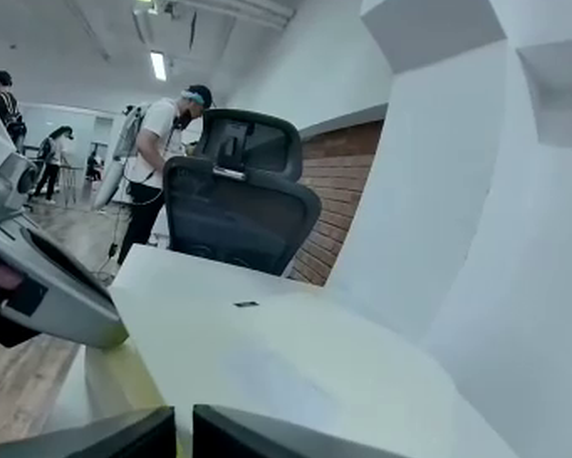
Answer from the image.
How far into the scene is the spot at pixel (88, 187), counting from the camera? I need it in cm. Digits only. 361.4
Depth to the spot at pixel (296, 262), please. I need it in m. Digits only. 1.477
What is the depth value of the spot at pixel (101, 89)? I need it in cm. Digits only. 352.0
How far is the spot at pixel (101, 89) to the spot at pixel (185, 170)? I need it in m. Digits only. 4.613
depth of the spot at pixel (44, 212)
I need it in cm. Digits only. 257.0
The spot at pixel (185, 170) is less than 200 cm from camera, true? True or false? True.
